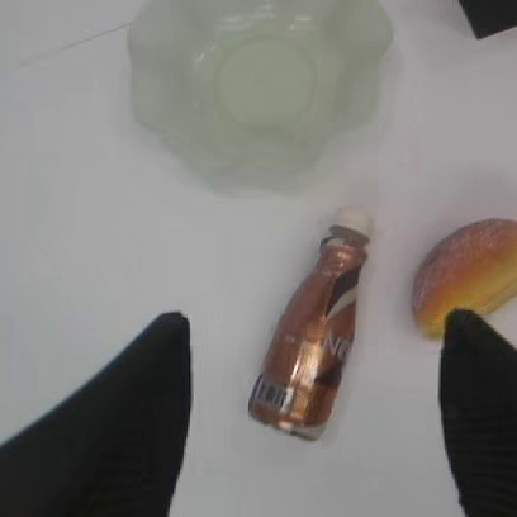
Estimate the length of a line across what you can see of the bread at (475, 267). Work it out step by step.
Physical size ≈ 5.9 cm
Opposite edges: (453, 233), (500, 305)
Size in pixels = √((500 - 453)² + (305 - 233)²) = 86 px
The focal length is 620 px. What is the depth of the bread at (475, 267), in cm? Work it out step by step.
Distance = focal length × physical size / size in pixels = 620 × 5.9 / 86 = 42.5 cm
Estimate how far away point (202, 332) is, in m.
0.49
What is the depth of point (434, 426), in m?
0.46
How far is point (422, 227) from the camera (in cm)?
50.6
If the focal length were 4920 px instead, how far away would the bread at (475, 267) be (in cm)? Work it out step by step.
Distance = focal length × physical size / size in pixels = 4920 × 5.9 / 86 = 337.5 cm
